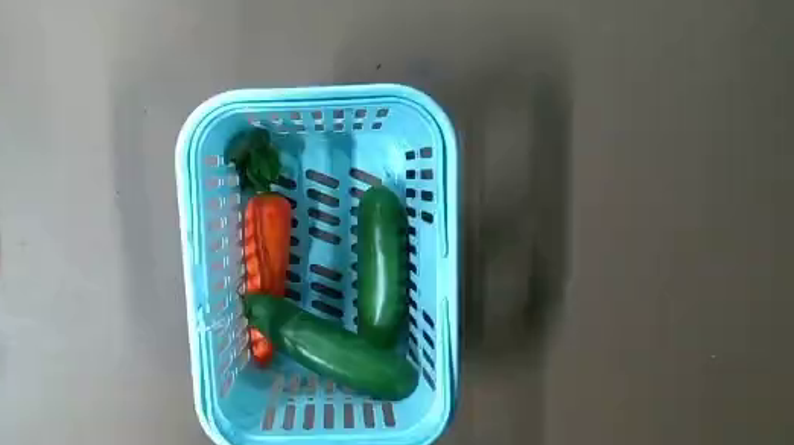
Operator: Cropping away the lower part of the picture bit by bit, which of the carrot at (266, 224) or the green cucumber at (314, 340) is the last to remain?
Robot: the carrot
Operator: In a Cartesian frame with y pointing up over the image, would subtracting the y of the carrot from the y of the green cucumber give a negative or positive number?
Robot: negative
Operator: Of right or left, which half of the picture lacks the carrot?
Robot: right
